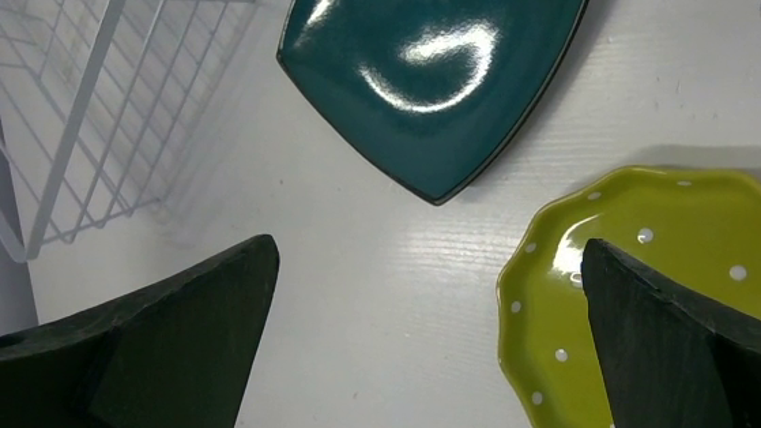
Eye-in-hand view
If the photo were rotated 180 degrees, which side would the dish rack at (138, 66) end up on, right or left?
right
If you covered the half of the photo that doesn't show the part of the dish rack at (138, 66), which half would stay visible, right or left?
left
